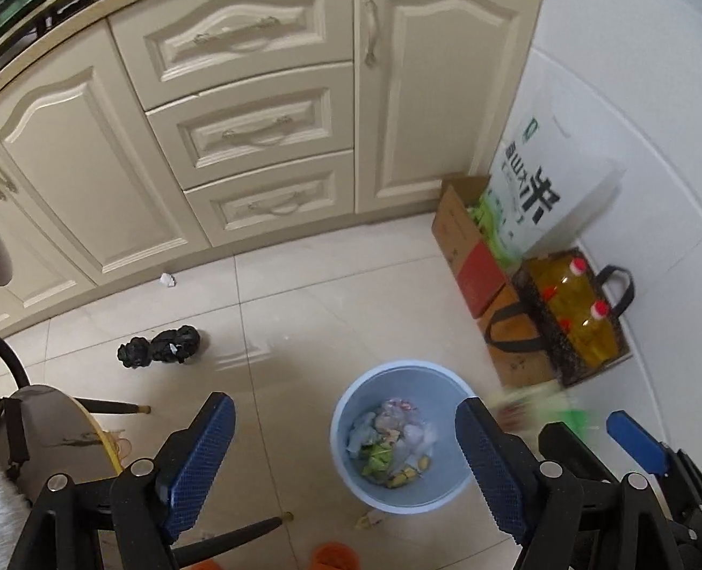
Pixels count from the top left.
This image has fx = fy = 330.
Operator: Need depth of the point at (x=131, y=427) from the camera. Answer in inches. Tell me briefly.
Robot: Maybe 26.7 inches.
Operator: Which one is more distant from the lens: the point at (x=244, y=429) or the point at (x=341, y=552)? Tell me briefly.
Robot: The point at (x=244, y=429), by depth.
Operator: depth of the point at (x=183, y=73)
Answer in inches. Tell me briefly.
Robot: 17.2 inches, roughly.
